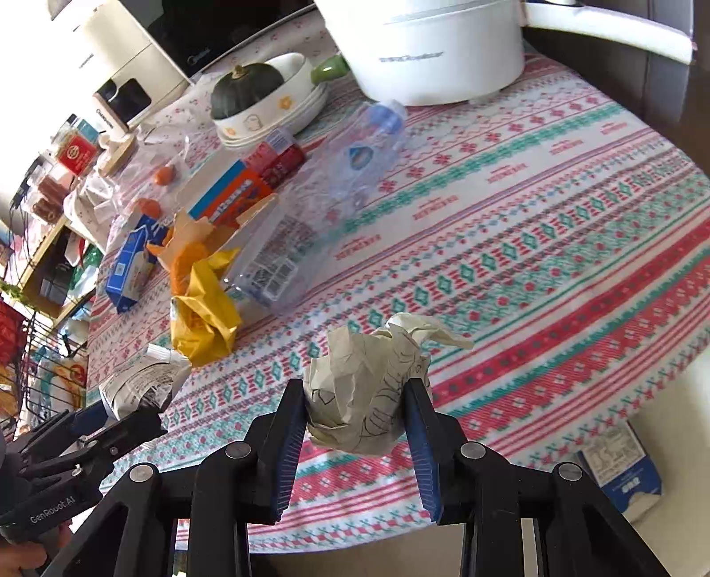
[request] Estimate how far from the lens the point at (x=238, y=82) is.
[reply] 24.9 centimeters
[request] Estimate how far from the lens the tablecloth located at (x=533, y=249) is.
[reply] 15.7 centimeters
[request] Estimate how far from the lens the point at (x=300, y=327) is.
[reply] 20.6 centimeters
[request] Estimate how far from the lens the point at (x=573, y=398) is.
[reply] 11.8 centimeters
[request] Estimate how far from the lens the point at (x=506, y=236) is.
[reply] 16.7 centimeters
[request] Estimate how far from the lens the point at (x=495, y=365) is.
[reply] 14.5 centimeters
